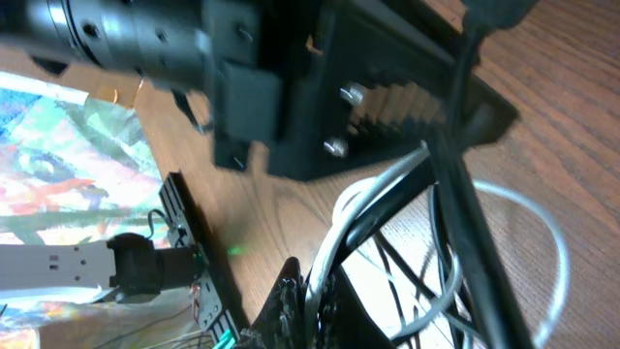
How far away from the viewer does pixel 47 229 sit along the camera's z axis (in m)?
1.003

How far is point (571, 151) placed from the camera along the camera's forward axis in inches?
9.20

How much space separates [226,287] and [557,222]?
0.421 m

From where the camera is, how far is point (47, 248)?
1.169 ft

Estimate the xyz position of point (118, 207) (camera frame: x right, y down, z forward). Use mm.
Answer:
(-653, 121, 1082)

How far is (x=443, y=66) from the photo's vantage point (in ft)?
0.320

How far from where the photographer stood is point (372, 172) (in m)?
0.342

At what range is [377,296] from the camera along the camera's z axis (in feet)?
1.064

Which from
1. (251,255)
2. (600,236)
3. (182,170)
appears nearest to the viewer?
(600,236)

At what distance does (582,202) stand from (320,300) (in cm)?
25.2

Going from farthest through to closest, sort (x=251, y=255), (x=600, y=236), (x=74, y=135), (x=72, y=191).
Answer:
(x=72, y=191) → (x=74, y=135) → (x=251, y=255) → (x=600, y=236)

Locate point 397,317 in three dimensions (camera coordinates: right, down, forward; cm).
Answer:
(8.9, 14.2, 30.8)

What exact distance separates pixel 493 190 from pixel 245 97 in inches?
9.72

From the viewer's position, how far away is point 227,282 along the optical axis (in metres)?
0.489

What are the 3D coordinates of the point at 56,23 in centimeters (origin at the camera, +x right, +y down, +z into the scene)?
(-8.8, -5.3, 11.0)

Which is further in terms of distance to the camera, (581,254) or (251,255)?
(251,255)

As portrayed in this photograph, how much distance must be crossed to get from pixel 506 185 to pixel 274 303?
0.259 m

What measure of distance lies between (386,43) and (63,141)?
39.95 inches

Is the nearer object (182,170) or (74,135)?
(182,170)

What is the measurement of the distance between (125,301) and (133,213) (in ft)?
2.717

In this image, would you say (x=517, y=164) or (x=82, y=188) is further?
(x=82, y=188)

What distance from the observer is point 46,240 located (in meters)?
1.029

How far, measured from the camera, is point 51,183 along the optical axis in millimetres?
905
